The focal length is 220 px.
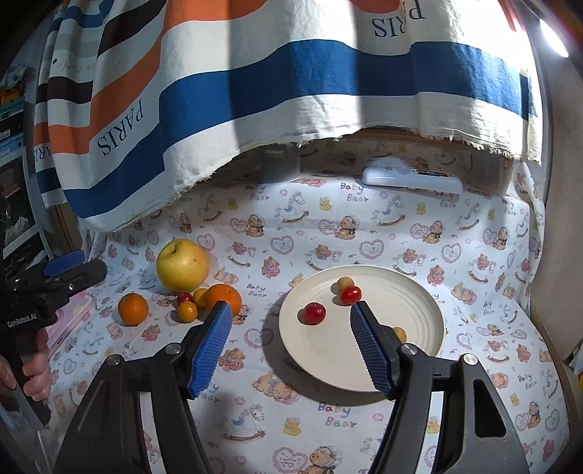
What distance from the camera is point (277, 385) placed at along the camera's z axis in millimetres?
191

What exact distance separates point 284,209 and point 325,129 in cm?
12.9

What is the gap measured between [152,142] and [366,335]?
1.047 ft

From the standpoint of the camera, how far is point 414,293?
26.3 cm

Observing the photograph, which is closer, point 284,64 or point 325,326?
point 284,64

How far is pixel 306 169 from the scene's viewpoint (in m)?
0.353

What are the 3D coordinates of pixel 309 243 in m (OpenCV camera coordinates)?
(0.027, -0.004, 0.324)

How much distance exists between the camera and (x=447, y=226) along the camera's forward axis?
263 mm

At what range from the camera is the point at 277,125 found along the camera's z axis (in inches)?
8.68

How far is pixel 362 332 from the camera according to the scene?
9.4 cm

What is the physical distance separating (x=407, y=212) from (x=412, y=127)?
11.8cm

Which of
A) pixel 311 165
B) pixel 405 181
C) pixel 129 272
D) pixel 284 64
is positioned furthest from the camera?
pixel 129 272

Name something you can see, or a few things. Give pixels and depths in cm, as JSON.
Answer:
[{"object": "yellow apple", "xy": [182, 264], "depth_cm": 29.4}, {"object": "cream plate", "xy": [418, 310], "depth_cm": 24.5}]

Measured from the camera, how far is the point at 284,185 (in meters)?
0.293

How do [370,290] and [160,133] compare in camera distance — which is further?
[370,290]

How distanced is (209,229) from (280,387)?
25.9 centimetres

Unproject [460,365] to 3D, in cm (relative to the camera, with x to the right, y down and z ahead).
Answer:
(6.3, 4.5, 5.7)

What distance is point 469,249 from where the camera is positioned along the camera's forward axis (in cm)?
26.2
